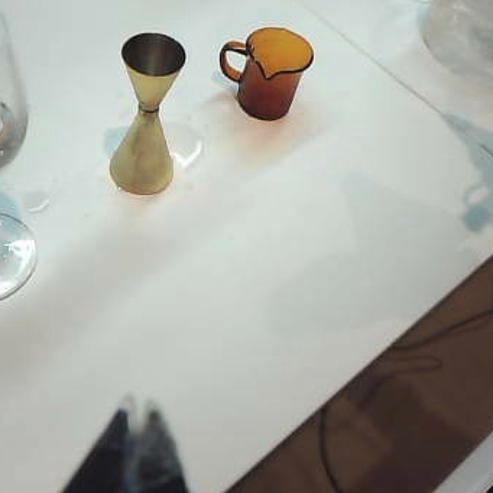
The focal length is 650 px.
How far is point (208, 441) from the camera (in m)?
0.406
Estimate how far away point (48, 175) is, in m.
0.515
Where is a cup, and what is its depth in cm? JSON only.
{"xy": [279, 55], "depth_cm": 57.6}
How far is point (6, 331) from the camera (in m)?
0.431
